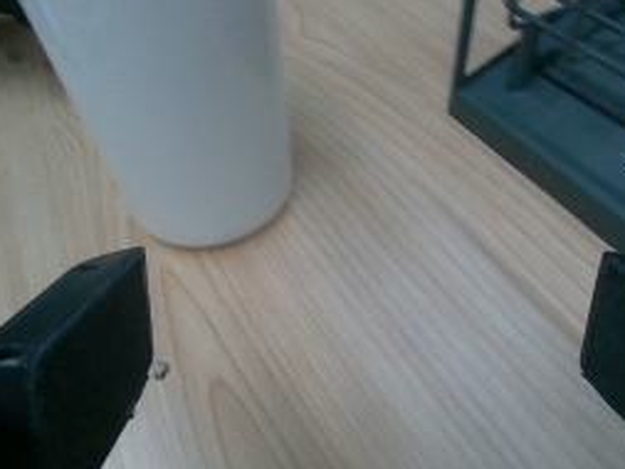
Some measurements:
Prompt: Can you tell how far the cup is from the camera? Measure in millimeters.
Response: ~148 mm

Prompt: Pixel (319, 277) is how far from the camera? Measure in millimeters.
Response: ~187 mm

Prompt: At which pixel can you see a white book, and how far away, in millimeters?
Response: I'd need a view that shows the white book, and this one doesn't.

